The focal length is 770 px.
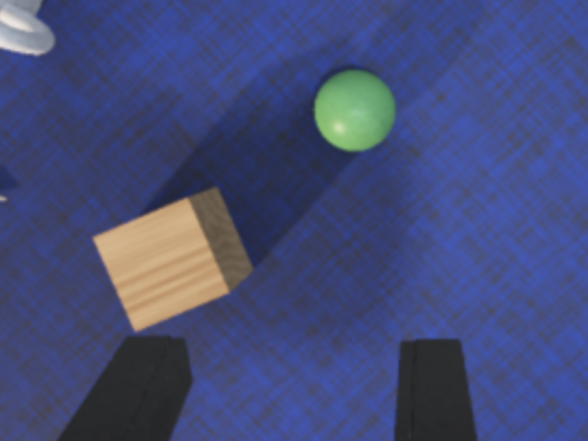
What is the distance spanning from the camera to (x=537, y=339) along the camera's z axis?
0.399m

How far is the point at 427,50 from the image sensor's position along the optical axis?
38.7 cm

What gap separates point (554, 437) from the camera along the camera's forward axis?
0.405 metres

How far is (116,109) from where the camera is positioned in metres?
0.422

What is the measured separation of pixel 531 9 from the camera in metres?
0.374

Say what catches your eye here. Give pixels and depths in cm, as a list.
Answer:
- ball [354,109]: 35.9 cm
- block [175,258]: 37.7 cm

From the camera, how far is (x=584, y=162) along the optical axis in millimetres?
380
